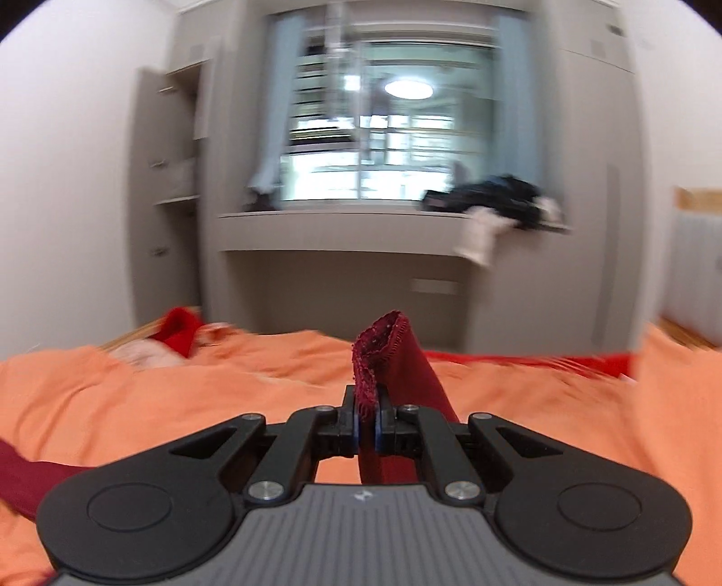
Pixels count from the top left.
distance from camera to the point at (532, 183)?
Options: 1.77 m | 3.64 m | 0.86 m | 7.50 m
1.77 m
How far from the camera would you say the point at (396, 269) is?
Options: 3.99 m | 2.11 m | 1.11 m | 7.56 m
2.11 m
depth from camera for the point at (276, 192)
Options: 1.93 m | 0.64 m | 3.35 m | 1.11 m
1.93 m
